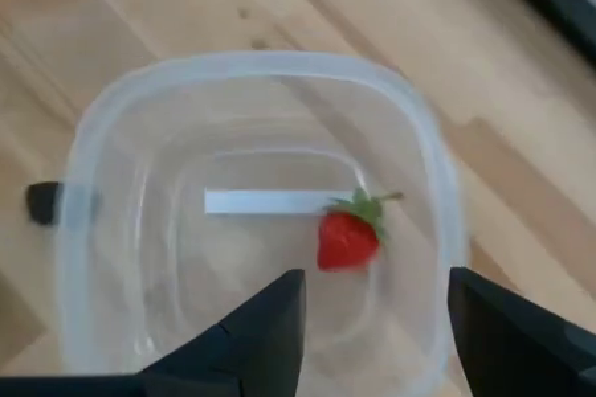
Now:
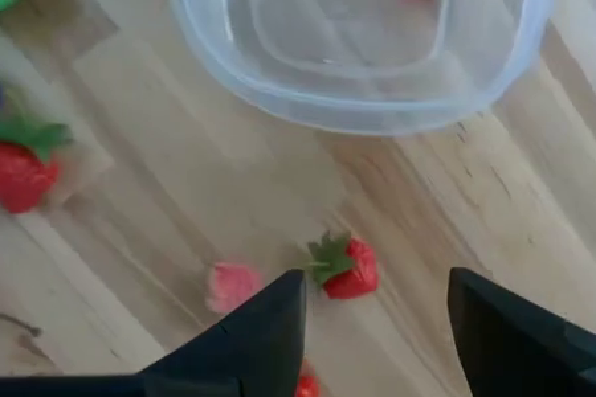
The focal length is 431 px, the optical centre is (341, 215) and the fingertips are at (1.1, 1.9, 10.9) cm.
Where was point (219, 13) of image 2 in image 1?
[139, 305]
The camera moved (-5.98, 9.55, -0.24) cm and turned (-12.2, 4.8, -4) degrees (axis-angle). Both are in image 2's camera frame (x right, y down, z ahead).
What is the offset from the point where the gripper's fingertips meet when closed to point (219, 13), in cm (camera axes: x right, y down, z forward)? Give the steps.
In image 1: (139, 305)
Lens distortion: small
With the camera's turn undone = (139, 305) rotated by (12.2, -4.8, 4) degrees = (94, 198)
Shift in y = 198 − 13 = 185 px
Pixels from centre = 198 − 215 = -17 px
Depth = (focal length × move down − pixels from centre × move ahead) / shift = (431 × 9.55 − (-17) × (-0.24)) / 185 = (4116.05 − 4.08) / 185 = 4111.97 / 185 = 22.2 cm
Right of the camera = (x − centre x) × depth / focal length = (219 − 341) × 22.2 / 431 = -6.3 cm
Down from the camera = (y − centre y) × depth / focal length = (13 − 215) × 22.2 / 431 = -10.4 cm
From the fingertips = (right, down, depth) − fingertips = (-6.3, -10.4, 22.2) − (1.1, 1.9, 10.9) = (-7.4, -12.3, 11.3) cm
If I closed now, would that point be between the fingertips? no
